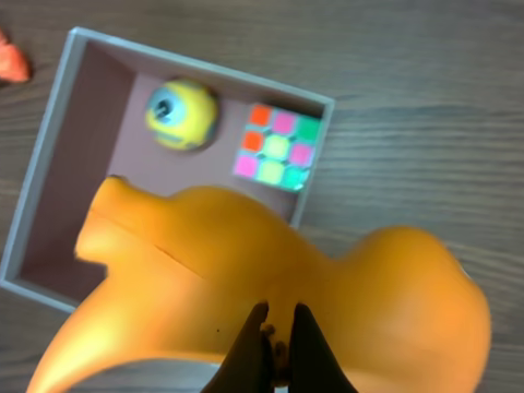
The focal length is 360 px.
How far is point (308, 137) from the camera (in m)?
0.263
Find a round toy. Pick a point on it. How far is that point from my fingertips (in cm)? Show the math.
Where the fingertips would meet: at (276, 325), depth ≈ 9.5 cm
Round toy: at (182, 105), depth ≈ 27.4 cm
Forward = object depth − fingertip depth = 27.4 − 9.5 = 17.9 cm
Right of the fingertips ≈ -7.3 cm
Down from the fingertips ≈ -10.4 cm
Distance = √(forward² + right² + down²) = √(17.9² + (-7.3)² + (-10.4)²) = 22.0 cm
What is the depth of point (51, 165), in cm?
26.7
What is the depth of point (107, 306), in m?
0.111
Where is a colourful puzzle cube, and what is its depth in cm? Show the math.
Location: (282, 131)
Edge pixels: (267, 185), (289, 111)
Size in pixels = √((289 − 267)² + (185 − 111)²) = 77 px
Real size ≈ 5.7 cm
Depth = focal length × real size / size in pixels = 360 × 5.7 / 77 = 26.6 cm
